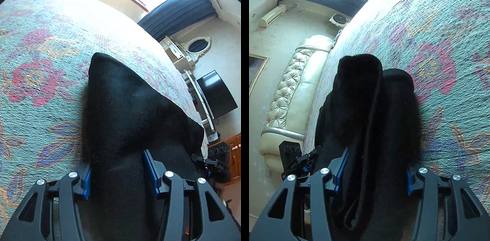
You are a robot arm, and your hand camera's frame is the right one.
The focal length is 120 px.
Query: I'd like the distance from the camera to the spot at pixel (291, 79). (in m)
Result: 1.176
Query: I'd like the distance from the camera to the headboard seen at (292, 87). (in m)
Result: 1.161
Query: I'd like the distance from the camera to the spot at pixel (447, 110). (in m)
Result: 0.108
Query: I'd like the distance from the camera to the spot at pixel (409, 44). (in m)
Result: 0.179
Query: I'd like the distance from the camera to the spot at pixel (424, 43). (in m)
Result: 0.150
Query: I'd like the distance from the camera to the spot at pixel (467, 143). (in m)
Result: 0.082
